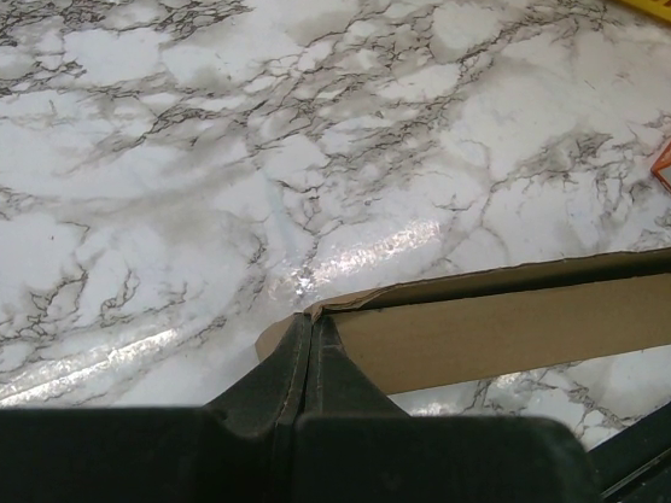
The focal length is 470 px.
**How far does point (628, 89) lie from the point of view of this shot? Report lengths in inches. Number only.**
16.5

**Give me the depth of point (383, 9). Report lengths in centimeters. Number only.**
37.3

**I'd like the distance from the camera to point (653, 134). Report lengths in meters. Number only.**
0.412

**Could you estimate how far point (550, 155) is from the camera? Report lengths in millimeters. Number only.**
377

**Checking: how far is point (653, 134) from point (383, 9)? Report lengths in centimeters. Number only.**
25.9

